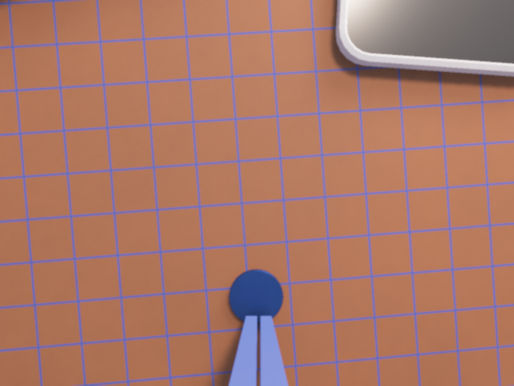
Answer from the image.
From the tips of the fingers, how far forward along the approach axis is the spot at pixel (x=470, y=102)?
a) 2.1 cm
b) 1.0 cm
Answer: a
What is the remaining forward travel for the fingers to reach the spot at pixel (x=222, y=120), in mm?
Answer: 16 mm
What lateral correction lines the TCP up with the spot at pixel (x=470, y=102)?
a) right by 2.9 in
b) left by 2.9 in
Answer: a
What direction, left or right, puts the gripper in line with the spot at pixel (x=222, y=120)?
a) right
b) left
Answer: b
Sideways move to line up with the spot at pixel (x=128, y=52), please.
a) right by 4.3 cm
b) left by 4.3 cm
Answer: b
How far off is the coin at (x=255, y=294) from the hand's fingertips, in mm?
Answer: 14 mm
